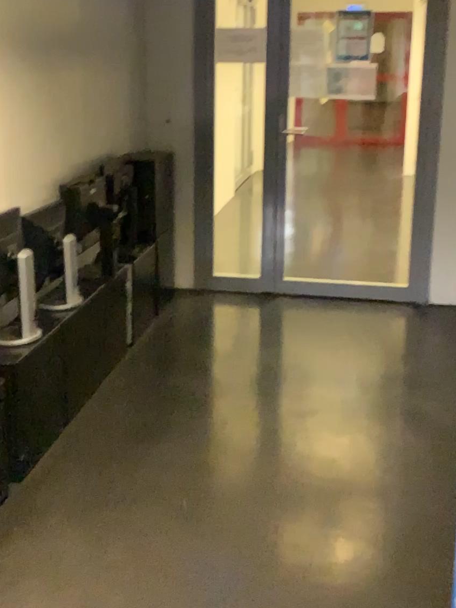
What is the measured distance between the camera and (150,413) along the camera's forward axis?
12.4ft

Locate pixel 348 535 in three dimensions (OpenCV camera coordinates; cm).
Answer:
(40, 75, 291)

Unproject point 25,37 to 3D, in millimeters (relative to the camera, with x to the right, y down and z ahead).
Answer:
(-824, -1080, 3438)

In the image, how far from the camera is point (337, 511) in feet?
10.0

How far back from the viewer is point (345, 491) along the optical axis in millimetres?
3178

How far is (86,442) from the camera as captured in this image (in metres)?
3.50

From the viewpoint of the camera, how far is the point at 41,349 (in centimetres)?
344

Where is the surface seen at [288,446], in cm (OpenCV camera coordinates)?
(24, 56, 351)

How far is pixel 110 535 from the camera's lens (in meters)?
2.88

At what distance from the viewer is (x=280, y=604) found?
2.57 metres

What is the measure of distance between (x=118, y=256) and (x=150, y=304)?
571 millimetres

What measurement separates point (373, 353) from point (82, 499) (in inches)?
76.4

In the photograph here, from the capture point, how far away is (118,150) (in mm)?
4830

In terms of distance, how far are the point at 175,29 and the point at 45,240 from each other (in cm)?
183

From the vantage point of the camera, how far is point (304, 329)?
16.1 feet
